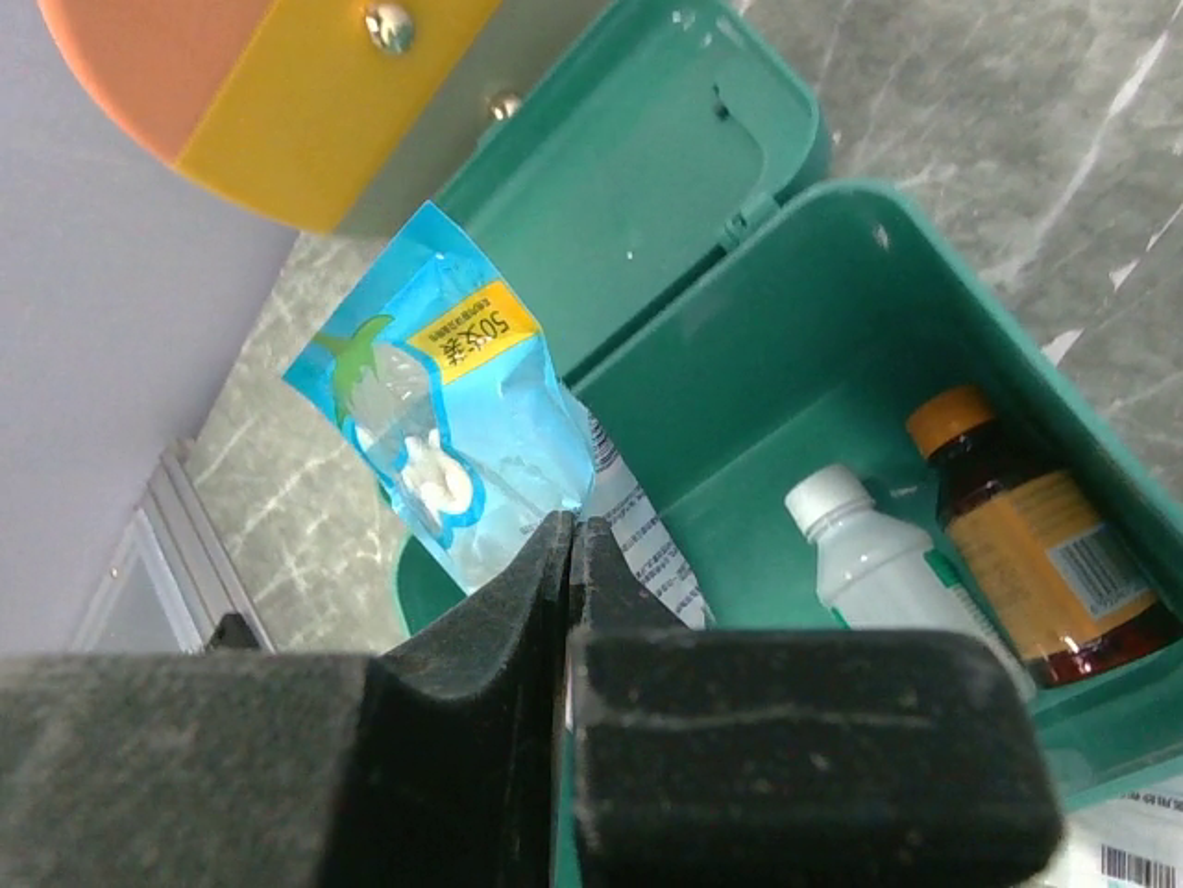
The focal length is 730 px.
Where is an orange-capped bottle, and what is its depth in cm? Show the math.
Location: (1074, 600)
Opposite edges: (931, 400), (1117, 664)
Size in the image = sqrt((1117 - 931)^2 + (664 - 400)^2) = 323 px
Physical size: about 9.7 cm
Depth = focal length * physical size / size in the image = 730 * 9.7 / 323 = 21.9 cm
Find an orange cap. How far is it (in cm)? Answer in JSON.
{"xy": [958, 407], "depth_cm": 24.9}
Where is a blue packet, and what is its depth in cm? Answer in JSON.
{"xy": [429, 369], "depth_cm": 15.1}
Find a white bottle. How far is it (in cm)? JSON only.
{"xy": [884, 578], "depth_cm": 24.7}
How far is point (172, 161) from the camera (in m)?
0.319
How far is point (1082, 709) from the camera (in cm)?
21.7
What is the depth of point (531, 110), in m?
0.331
